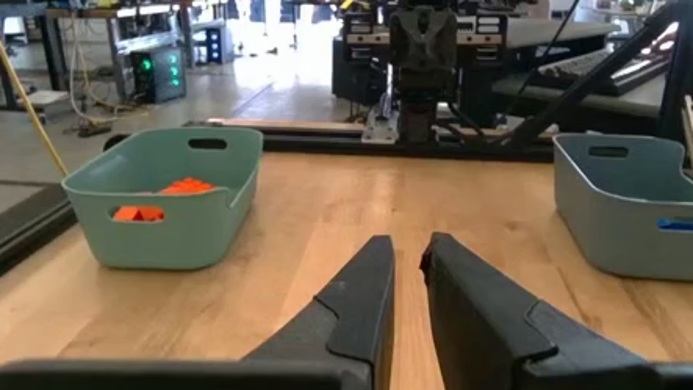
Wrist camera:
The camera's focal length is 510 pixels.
distance between the surface at column 215, row 90 and the surface at column 282, row 155:
449 cm
the surface at column 215, row 90 z distance from camera:
497 cm
the surface at column 174, row 66 distance to camera:
495 cm
distance from camera to the surface at column 363, row 158:
75 cm
the surface at column 363, row 158 ↔ the surface at column 174, row 66 distance:
469 cm
distant one of the surface at column 279, row 290, the surface at column 282, row 155:
the surface at column 282, row 155
